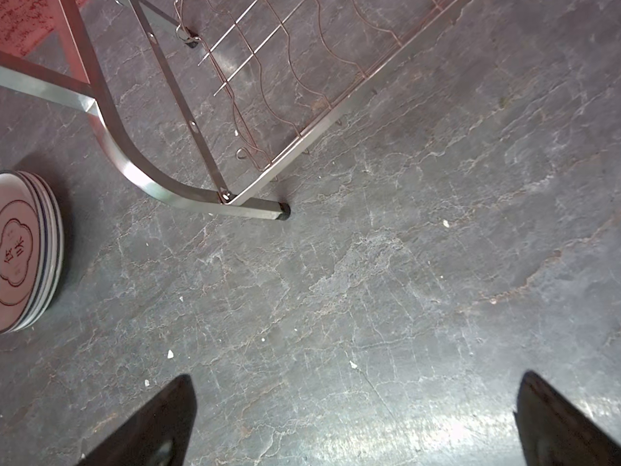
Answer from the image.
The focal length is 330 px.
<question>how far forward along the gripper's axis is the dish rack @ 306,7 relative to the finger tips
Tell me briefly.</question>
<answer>Approximately 12.5 inches.</answer>
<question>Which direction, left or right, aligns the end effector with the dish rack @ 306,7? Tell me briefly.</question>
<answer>For the dish rack @ 306,7, it's left.</answer>
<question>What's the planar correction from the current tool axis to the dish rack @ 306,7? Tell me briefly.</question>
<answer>Shift 1.9 inches to the left and 4.4 inches up.</answer>
